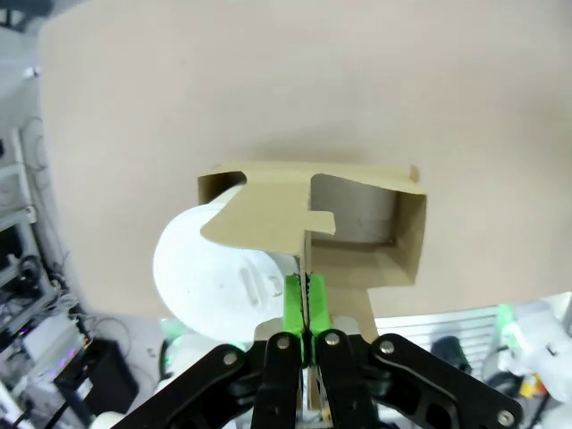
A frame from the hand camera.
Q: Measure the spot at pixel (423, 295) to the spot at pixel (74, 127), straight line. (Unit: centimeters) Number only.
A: 65.7
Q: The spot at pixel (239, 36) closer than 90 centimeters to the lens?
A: Yes.
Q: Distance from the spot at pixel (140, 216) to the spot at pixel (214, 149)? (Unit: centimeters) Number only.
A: 17.6
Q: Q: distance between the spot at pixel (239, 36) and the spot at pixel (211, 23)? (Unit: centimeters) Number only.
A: 4.9
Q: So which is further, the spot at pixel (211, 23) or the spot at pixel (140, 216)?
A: spot at pixel (140, 216)
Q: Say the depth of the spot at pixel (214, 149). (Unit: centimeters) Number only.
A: 45.5
